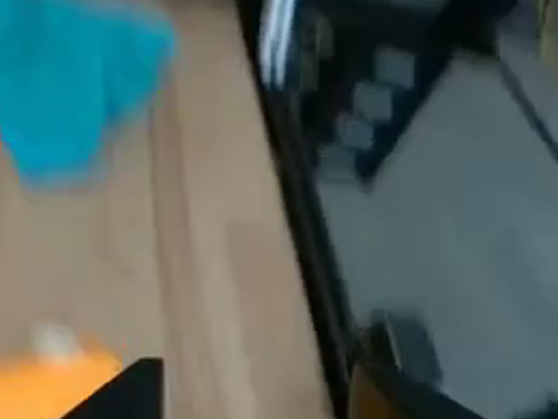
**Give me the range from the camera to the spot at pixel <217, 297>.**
It's about 410 millimeters away.

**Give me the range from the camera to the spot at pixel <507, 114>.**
It's about 2360 millimeters away.

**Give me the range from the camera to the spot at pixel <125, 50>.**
It's about 521 millimeters away.

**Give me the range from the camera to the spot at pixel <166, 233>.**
It's about 431 millimeters away.

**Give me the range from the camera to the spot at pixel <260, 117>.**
It's about 566 millimeters away.

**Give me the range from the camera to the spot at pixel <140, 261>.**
It's about 407 millimeters away.

